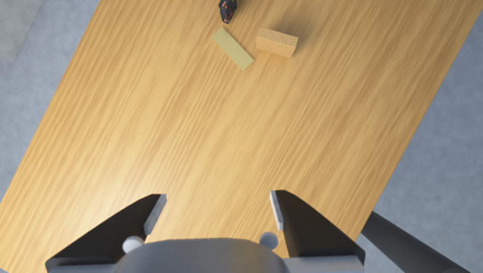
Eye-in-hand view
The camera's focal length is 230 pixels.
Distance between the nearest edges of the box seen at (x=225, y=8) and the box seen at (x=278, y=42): 72mm
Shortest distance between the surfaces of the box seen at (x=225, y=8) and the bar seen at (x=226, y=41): 11mm
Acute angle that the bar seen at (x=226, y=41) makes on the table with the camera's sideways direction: 47°
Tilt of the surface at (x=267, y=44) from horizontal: 90°
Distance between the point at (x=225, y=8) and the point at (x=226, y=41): 68mm
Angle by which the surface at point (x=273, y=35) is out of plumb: 90°
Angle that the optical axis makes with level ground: 88°
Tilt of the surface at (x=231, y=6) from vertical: 0°
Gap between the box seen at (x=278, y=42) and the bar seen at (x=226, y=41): 21mm
